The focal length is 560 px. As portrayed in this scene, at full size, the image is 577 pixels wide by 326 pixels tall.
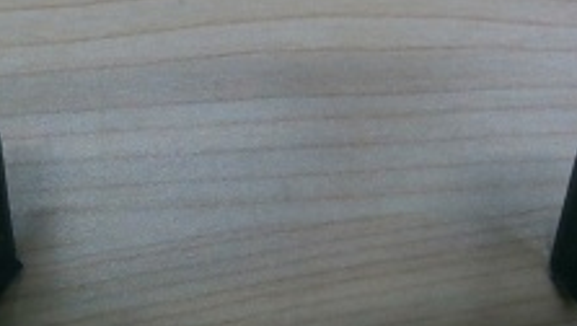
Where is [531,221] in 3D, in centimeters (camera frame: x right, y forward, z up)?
(4.2, 10.4, -1.0)

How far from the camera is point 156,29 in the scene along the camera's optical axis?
0.112 metres

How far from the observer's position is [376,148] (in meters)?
0.107

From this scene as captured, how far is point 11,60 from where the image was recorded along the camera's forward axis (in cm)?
10.6

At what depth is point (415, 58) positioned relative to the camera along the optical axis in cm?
11.5

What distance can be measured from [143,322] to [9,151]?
1.59 inches

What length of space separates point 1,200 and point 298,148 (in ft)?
0.171

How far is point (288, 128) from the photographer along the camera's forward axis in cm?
10.7

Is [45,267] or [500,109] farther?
[500,109]

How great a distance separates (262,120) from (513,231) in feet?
0.159

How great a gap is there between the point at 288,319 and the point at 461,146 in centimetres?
4.6

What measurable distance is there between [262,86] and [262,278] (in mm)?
37

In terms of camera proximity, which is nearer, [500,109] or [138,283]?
[138,283]

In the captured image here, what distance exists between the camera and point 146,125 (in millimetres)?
104

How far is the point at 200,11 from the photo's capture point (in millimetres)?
115

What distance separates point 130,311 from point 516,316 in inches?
2.49

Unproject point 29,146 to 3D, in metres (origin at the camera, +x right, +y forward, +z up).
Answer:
(-0.048, 0.100, 0.003)

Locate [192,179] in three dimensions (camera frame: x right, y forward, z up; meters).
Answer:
(-0.018, 0.101, -0.003)

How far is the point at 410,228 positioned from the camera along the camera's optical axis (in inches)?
3.98

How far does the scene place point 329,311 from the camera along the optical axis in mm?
94
